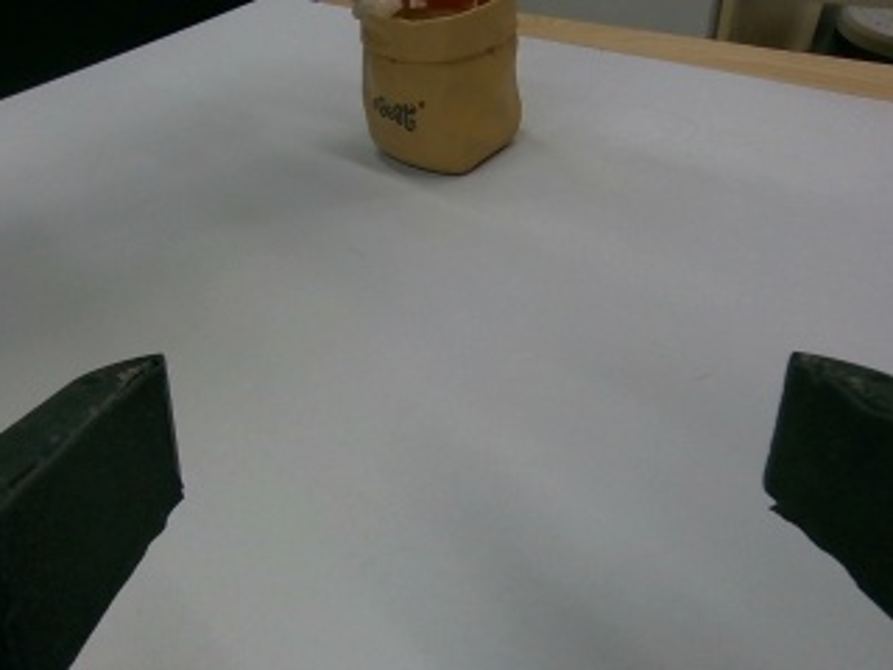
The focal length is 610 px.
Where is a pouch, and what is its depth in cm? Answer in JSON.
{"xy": [445, 90], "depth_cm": 28.3}
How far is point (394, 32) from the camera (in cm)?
27.3
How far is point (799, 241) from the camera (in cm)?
23.6
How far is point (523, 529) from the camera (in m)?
0.167
